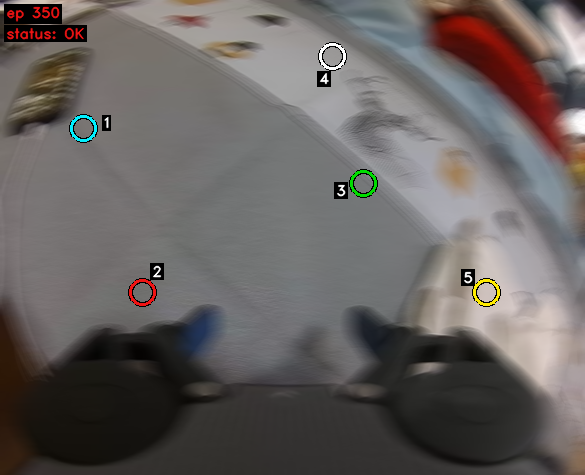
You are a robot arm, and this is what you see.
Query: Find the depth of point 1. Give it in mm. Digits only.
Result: 199
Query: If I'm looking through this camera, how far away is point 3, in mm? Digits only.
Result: 280
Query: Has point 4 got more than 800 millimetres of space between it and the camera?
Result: No
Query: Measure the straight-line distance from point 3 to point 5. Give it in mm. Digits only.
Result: 205
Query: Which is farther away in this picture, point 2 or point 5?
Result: point 5
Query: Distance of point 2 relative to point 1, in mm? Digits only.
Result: 184
